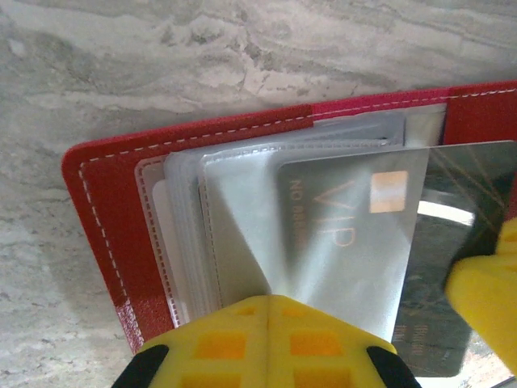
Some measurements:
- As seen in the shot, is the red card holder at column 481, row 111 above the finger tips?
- yes
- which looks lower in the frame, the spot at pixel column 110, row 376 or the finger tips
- the spot at pixel column 110, row 376
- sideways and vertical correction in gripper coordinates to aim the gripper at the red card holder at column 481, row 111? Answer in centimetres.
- right 6.5 centimetres, up 5.3 centimetres
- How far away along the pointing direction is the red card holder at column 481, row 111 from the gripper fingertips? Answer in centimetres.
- roughly 2.9 centimetres
